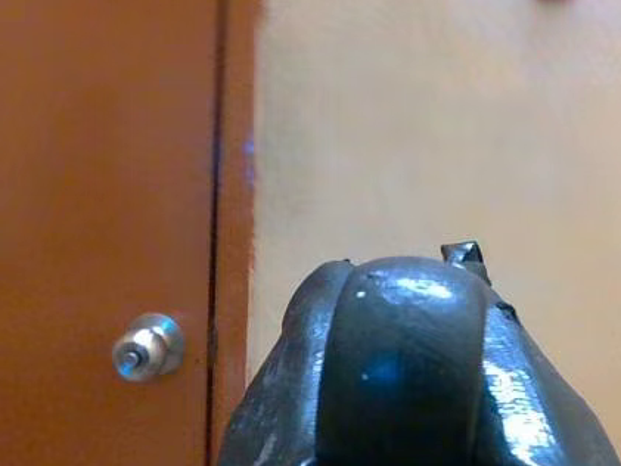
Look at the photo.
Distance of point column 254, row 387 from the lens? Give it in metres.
About 0.073 metres.
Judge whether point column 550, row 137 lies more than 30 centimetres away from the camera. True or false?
True.
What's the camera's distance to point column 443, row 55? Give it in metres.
About 0.552 metres.
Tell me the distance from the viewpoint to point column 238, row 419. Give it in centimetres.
About 6.9 centimetres.
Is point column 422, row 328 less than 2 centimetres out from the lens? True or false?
False.
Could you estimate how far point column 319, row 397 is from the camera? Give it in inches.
About 2.4 inches.
